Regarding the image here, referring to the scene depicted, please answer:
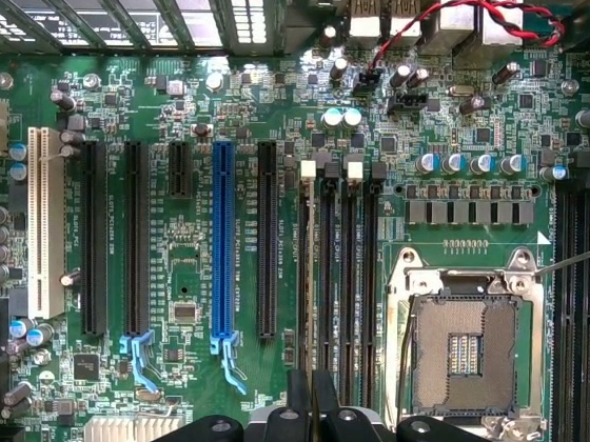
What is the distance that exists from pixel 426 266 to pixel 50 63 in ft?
0.67

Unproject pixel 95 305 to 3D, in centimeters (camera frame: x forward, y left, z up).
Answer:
(18.8, 9.3, -4.0)

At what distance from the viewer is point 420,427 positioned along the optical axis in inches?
4.07

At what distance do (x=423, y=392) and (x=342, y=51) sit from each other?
169 mm

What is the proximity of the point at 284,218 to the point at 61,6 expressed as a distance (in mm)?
125

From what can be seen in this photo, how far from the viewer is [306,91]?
0.657 ft

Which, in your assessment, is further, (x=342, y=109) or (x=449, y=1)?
(x=342, y=109)

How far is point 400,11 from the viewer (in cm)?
18.6

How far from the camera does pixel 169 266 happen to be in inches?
7.73

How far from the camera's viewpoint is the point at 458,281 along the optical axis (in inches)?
7.95

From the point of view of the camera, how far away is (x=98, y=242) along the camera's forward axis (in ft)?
0.62

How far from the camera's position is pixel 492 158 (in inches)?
7.77

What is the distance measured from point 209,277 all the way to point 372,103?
11.5cm

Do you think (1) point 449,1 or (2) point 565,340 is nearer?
(1) point 449,1

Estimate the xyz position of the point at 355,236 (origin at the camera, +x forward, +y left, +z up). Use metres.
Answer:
(0.200, -0.029, -0.007)

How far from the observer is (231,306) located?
0.640ft

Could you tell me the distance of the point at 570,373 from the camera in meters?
0.20

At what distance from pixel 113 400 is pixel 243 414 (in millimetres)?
64

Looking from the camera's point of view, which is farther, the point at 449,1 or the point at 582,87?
the point at 582,87

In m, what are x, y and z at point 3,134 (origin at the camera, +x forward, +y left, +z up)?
(0.188, 0.137, 0.041)

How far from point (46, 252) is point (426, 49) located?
0.647 ft
